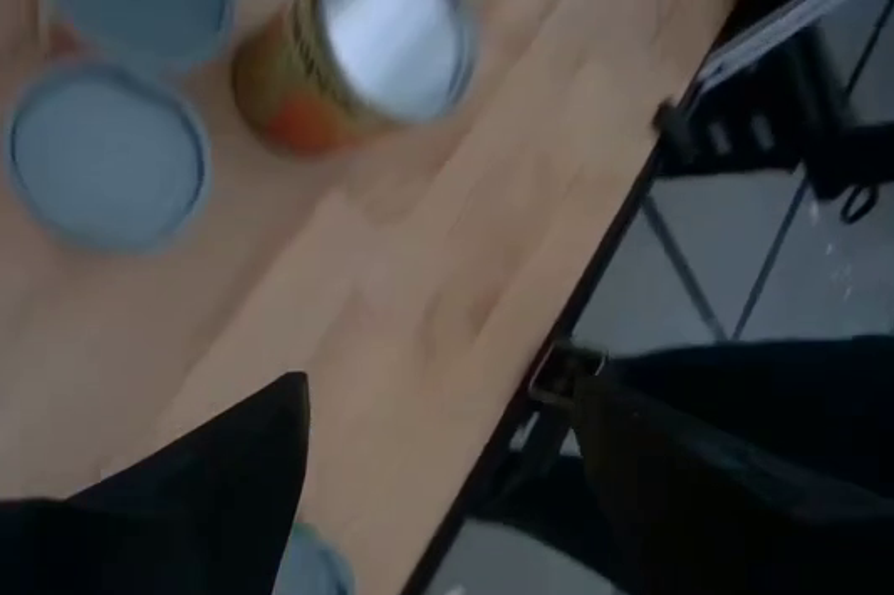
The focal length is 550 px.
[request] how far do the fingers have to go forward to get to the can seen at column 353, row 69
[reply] 11 centimetres
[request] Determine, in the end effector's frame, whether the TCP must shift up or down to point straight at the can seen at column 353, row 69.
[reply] Up
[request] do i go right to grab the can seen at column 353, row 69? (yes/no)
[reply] No
